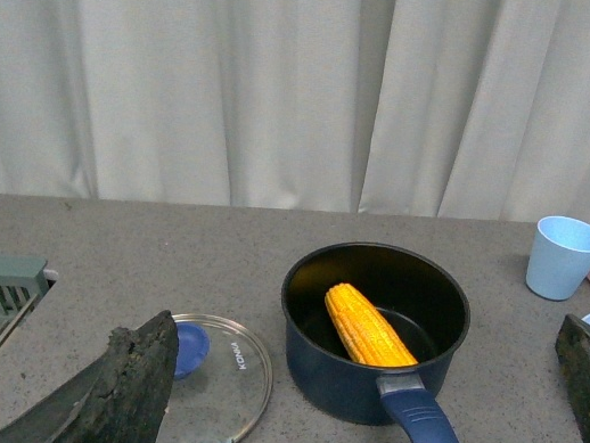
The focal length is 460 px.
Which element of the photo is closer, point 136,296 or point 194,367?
point 194,367

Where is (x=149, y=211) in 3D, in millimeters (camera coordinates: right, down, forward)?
(-215, -15, 692)

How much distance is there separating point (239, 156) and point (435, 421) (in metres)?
0.495

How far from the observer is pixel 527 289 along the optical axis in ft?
1.829

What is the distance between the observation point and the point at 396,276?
479mm

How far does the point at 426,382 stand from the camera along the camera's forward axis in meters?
0.357

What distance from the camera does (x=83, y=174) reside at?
72.0 centimetres

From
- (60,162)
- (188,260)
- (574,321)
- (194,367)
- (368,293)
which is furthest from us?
(60,162)

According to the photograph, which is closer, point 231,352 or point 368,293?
point 231,352

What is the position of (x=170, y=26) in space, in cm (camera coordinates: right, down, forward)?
(-15.3, -24.0, 58.3)

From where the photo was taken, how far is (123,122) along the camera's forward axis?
2.162 ft

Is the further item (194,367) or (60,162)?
(60,162)

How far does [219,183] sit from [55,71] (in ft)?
0.855

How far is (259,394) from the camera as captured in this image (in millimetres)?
410

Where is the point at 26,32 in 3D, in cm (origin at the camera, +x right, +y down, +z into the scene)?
(-33.7, -23.7, 60.2)

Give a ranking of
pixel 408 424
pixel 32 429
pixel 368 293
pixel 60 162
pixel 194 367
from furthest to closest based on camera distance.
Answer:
1. pixel 60 162
2. pixel 368 293
3. pixel 194 367
4. pixel 408 424
5. pixel 32 429

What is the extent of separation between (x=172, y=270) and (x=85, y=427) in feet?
1.706

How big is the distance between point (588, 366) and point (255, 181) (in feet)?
2.092

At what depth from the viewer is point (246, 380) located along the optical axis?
0.422 m

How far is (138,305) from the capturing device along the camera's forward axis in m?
0.515

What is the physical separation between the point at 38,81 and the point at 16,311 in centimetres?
30.4

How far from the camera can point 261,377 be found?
42.6cm

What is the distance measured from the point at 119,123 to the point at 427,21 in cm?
43.4
